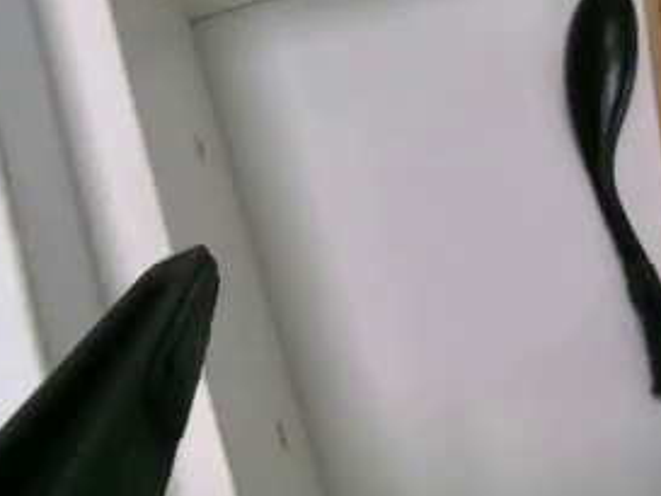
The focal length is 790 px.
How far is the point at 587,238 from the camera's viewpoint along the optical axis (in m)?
0.30

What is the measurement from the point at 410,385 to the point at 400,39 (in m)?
0.14

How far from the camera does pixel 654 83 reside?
312 mm

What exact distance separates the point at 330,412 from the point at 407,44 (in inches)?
6.13

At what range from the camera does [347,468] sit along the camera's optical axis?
11.77 inches

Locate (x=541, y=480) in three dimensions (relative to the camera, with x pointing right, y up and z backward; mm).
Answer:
(78, -87, -283)

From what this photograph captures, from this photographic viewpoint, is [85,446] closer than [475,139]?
Yes

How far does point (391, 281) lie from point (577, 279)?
73 millimetres

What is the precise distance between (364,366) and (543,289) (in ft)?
0.25

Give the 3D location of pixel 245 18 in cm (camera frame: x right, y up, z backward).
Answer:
(-3.4, 9.8, -35.4)

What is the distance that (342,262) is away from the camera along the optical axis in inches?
12.58

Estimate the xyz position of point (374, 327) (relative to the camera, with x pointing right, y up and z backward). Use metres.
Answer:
(0.018, -0.032, -0.310)

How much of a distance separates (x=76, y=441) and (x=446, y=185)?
247mm

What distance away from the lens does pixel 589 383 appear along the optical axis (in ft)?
0.94

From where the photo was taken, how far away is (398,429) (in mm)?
299

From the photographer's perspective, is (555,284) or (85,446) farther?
(555,284)

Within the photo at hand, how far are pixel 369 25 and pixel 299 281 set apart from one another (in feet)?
0.37

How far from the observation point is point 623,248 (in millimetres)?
294

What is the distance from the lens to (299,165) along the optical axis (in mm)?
333

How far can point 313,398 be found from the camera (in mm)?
308
